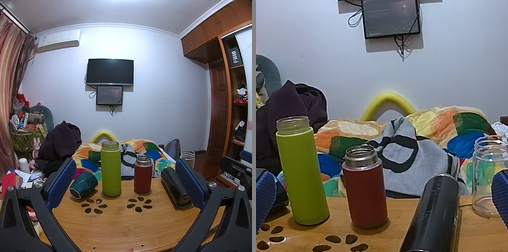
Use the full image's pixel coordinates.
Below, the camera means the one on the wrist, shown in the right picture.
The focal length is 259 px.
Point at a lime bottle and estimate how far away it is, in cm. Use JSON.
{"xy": [302, 174], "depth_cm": 38.1}
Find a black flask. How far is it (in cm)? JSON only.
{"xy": [429, 234], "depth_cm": 26.1}
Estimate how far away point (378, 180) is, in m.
0.372
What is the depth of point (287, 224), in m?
0.391
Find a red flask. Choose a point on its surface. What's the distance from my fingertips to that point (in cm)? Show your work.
Where the fingertips would meet: pixel (383, 171), depth ≈ 12.9 cm
Red flask: pixel (365, 188), depth ≈ 36.3 cm
Forward = object depth - fingertip depth = 36.3 - 12.9 = 23.4 cm
Right of the fingertips ≈ -2.4 cm
Down from the fingertips ≈ 9.4 cm
Distance = √(forward² + right² + down²) = √(23.4² + (-2.4)² + 9.4²) = 25.3 cm
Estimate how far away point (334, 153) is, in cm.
95.1
